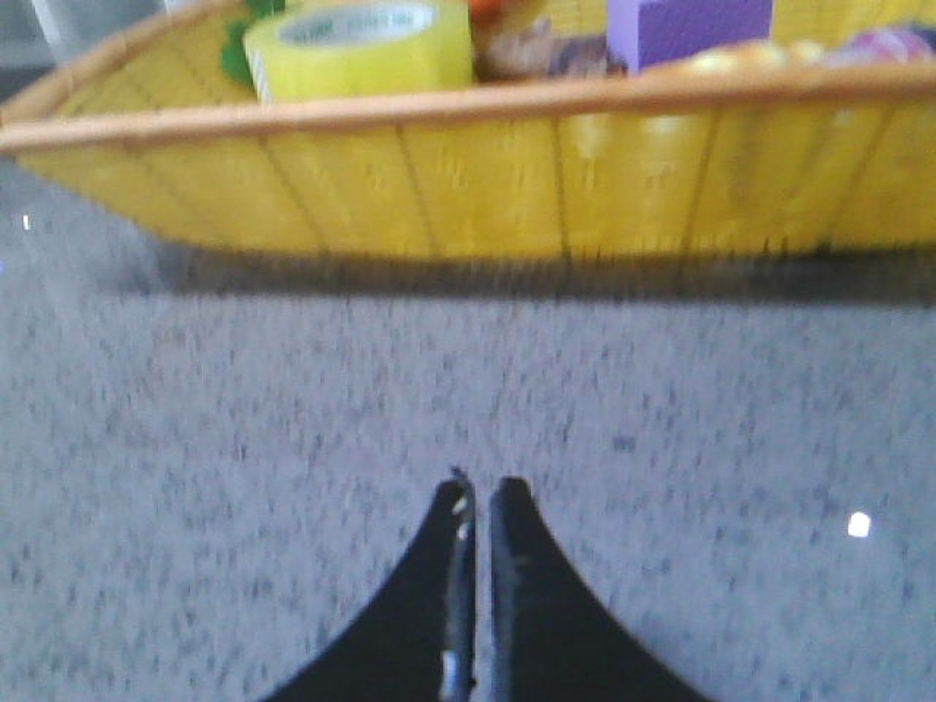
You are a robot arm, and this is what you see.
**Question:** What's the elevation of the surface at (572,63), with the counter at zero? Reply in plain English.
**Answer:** It's 3.0 cm up.

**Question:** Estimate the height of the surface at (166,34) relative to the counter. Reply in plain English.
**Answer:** It's 5.9 cm up.

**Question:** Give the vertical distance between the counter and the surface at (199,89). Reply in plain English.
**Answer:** It's 3.4 cm up.

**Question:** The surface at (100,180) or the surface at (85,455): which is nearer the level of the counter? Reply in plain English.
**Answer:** The surface at (85,455) is lower.

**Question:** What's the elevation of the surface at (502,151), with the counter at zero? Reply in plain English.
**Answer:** It's 5.7 cm up.

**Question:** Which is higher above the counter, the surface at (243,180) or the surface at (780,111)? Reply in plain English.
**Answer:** It's the surface at (780,111).

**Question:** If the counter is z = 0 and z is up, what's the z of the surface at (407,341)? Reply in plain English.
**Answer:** Its height is 0.0 cm.

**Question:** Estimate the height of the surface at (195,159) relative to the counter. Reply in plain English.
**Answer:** It's 5.7 cm up.

